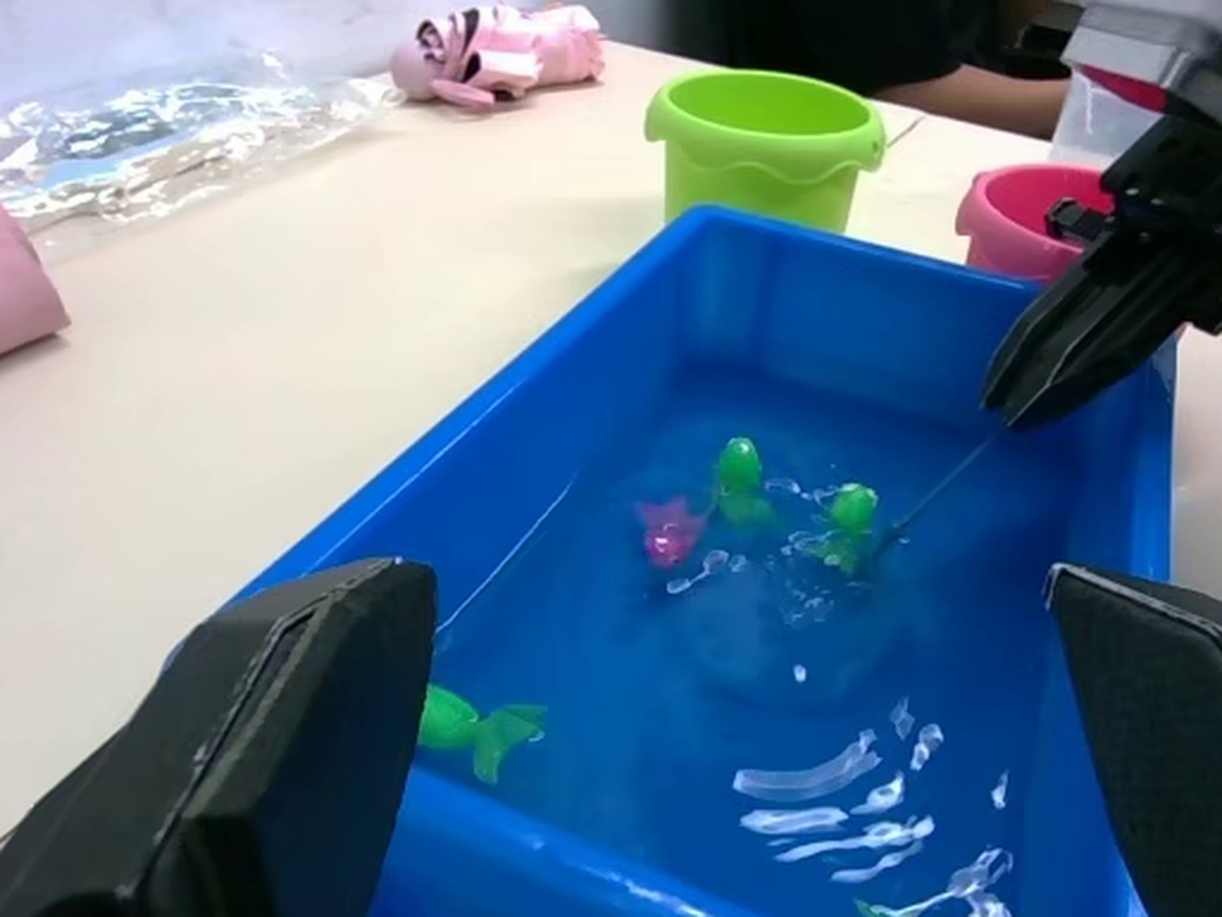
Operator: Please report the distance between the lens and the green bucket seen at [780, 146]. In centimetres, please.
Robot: ~41.4 cm
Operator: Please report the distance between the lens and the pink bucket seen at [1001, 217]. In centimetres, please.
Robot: ~35.2 cm
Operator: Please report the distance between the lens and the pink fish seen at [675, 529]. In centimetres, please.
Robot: ~31.3 cm
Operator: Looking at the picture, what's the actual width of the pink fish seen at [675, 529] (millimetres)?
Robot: ~20 mm
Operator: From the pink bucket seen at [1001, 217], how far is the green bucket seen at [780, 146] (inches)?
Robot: ~4.5 in
